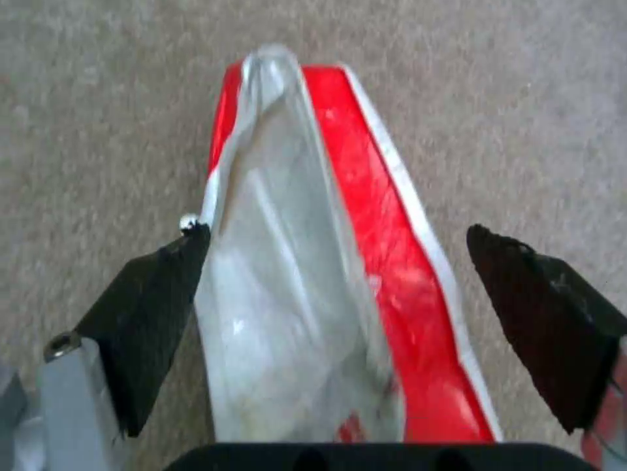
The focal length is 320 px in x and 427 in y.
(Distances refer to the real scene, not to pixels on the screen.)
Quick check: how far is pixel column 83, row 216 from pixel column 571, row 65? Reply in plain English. Straight-line distance, pixel column 83, row 216 to pixel column 571, row 65: 31.3 centimetres.
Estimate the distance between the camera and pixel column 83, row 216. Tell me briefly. Pixel column 83, row 216 sits 11.6 centimetres from the camera.
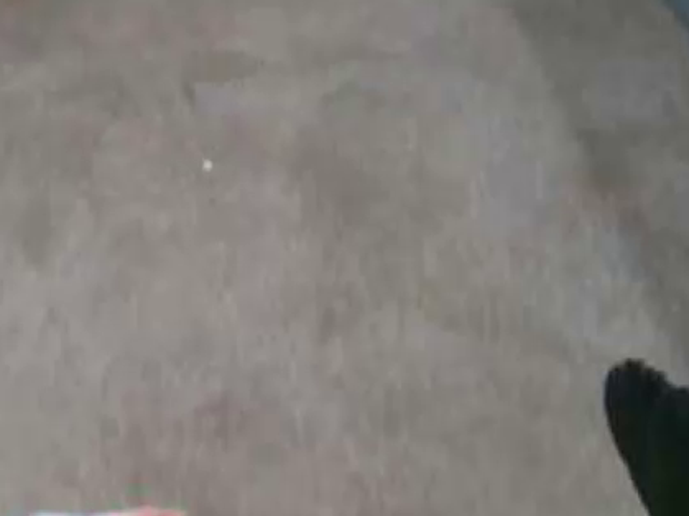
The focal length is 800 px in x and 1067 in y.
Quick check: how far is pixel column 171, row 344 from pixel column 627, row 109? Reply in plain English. Straight-line distance, pixel column 171, row 344 to pixel column 627, row 109: 39.6 centimetres.
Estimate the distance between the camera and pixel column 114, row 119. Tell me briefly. Pixel column 114, row 119 sits 72.1 centimetres from the camera.
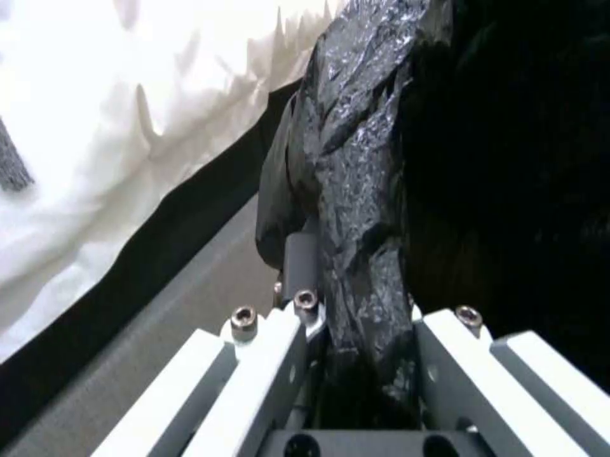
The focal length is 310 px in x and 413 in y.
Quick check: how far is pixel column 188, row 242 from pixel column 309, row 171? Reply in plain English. Straight-line distance, pixel column 188, row 242 to pixel column 309, row 171: 34.5 centimetres.
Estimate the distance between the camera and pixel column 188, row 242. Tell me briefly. Pixel column 188, row 242 sits 41.4 centimetres from the camera.
